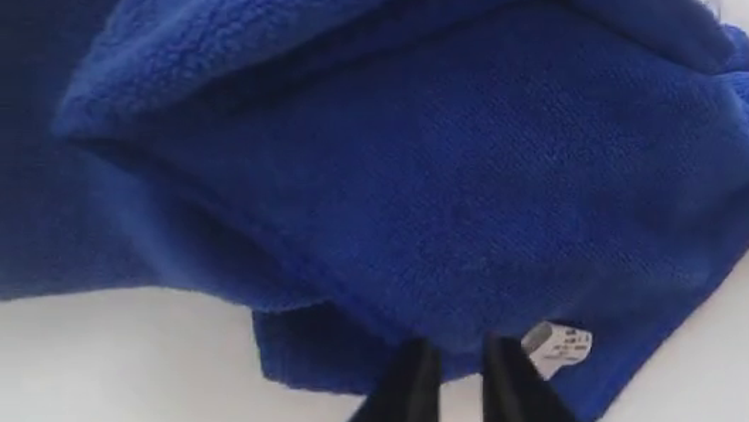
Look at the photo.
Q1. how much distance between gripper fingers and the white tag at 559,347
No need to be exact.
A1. approx. 3 inches

